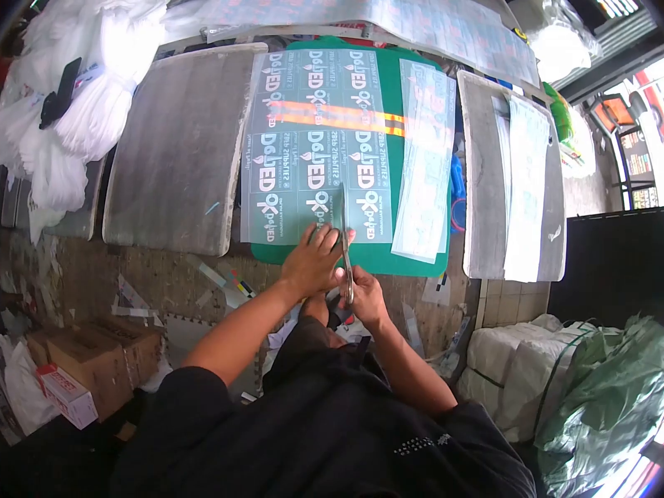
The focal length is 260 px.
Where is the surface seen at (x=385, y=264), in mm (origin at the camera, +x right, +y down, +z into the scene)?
(107, 30, 503)

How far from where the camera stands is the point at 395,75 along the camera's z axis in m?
0.496

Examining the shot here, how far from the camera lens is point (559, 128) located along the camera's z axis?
0.768 m

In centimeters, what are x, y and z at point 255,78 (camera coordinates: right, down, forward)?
(-18.4, -40.4, 48.6)

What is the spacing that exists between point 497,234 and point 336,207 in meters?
0.385

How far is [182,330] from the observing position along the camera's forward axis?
1218mm

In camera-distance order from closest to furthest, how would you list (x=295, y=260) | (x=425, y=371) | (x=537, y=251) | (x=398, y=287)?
(x=425, y=371) → (x=295, y=260) → (x=537, y=251) → (x=398, y=287)

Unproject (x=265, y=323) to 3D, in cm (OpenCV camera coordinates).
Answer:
(-10.7, 11.9, 38.7)

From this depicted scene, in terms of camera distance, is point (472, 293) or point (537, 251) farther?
point (472, 293)

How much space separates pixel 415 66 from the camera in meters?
0.500

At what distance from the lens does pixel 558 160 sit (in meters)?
0.519

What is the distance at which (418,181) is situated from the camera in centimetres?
49.6

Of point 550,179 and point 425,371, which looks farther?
point 550,179

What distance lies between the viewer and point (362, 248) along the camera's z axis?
498mm

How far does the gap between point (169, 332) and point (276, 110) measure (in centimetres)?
136.2

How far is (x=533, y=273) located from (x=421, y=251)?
0.357 meters

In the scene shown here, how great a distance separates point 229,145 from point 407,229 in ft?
1.358

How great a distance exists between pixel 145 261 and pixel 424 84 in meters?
1.631

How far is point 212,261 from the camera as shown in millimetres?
1294

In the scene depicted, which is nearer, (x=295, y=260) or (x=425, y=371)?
(x=425, y=371)

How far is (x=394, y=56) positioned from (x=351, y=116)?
24.1 centimetres

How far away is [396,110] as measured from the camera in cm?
49.6

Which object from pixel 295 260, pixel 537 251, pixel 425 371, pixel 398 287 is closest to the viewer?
pixel 425 371
